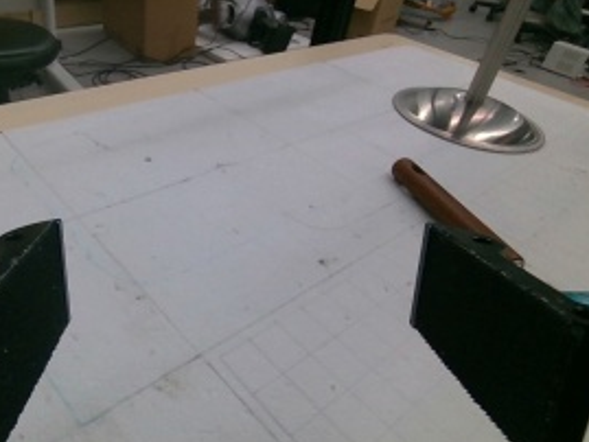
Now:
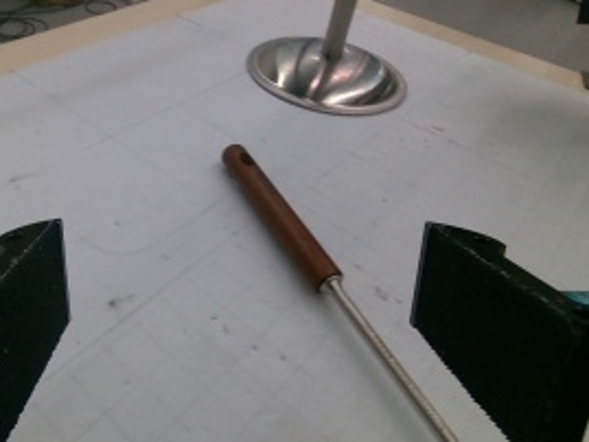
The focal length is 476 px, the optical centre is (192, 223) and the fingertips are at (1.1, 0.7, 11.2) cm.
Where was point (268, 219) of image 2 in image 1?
[442, 218]
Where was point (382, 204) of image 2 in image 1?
[540, 222]
